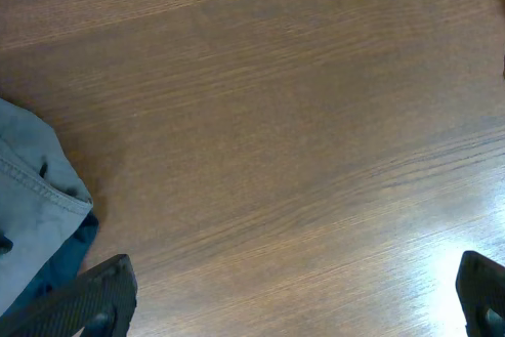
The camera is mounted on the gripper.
Operator: Am I, at my fingertips, closer than 10 cm to the grey garment located at x=22, y=202?
Robot: No
